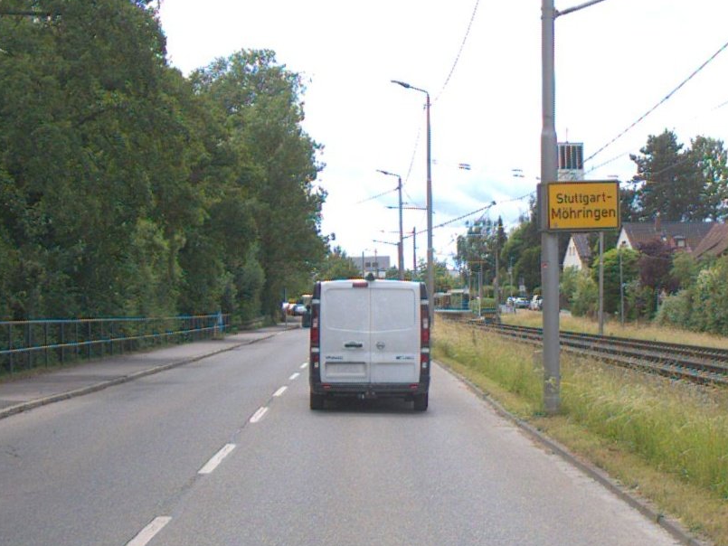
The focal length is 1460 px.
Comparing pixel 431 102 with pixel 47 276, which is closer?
pixel 47 276

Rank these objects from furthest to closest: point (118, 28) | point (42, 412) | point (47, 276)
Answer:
point (47, 276) > point (118, 28) > point (42, 412)

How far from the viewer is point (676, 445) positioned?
12.9m

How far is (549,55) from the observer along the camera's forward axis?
2004cm

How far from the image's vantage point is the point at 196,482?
13.3m

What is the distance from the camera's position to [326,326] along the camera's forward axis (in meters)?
21.3

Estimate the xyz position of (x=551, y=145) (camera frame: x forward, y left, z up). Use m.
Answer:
(19.99, -2.57, 1.66)

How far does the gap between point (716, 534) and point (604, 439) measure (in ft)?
20.2

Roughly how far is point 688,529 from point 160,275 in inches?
1859

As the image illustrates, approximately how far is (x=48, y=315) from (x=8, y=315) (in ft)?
20.5

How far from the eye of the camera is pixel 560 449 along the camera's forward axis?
53.4 feet

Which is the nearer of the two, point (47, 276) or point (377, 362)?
point (377, 362)

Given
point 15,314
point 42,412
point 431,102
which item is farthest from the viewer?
point 431,102

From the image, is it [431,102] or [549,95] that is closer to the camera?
[549,95]

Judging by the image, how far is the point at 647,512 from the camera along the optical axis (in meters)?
11.0

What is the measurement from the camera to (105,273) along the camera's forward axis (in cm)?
4340

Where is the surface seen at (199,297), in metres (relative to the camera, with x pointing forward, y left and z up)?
(74.89, 8.40, -1.20)

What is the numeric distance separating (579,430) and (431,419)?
369 cm

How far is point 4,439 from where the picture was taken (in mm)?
18029

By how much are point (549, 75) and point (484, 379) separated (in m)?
11.1

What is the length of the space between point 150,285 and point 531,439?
124ft

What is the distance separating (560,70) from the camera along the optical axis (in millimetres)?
20100

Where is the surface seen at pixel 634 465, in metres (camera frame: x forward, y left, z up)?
(13.39, -2.50, -1.70)
